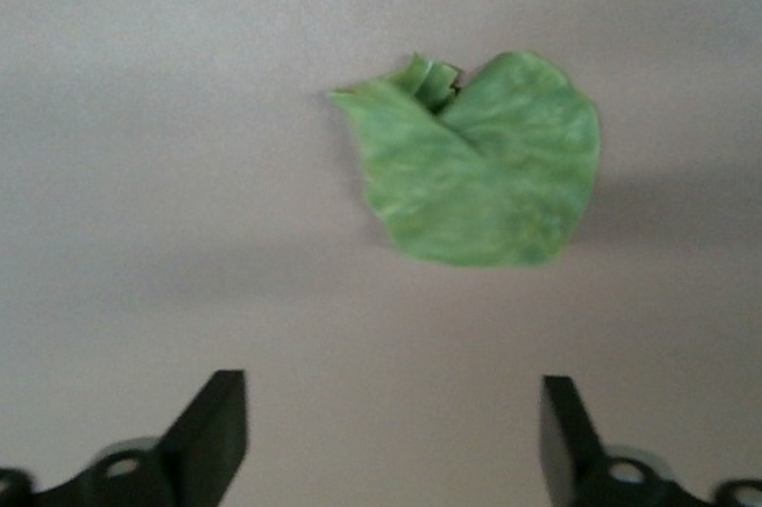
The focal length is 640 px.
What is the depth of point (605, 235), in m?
0.309
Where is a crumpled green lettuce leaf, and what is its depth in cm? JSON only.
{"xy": [477, 164], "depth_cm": 29.2}
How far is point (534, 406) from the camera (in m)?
0.335
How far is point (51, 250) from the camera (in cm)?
33.8
